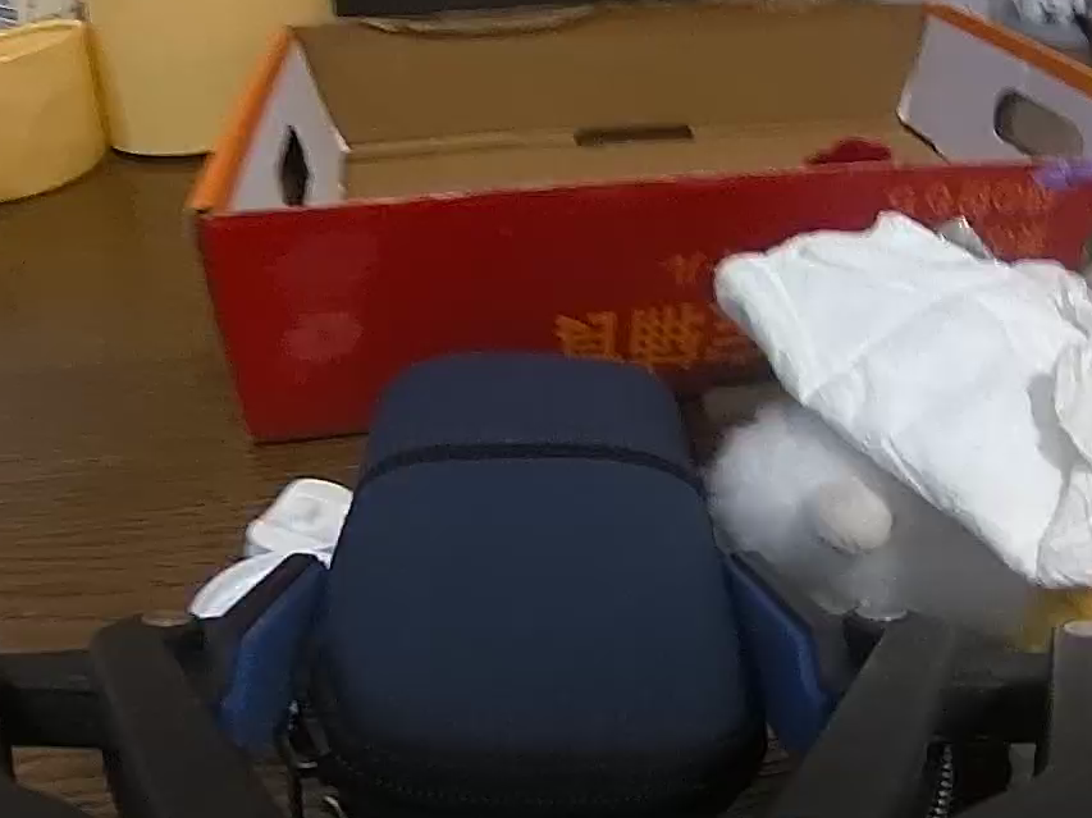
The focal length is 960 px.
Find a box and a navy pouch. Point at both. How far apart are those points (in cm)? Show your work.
Box: pixel (521, 246), depth: about 23.5 cm
Navy pouch: pixel (529, 627), depth: about 12.2 cm
Difference across the image: about 6.1 cm
Depth difference = 23.5 - 12.2 = 11.3 cm
Straight-line distance = sqrt(difference across the image^2 + depth difference^2) = sqrt(6.1^2 + 11.3^2) = 12.8 cm
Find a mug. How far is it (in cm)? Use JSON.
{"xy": [3, 124], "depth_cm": 42.3}
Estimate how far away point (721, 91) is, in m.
0.46
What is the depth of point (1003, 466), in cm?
14.0
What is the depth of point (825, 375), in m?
0.17
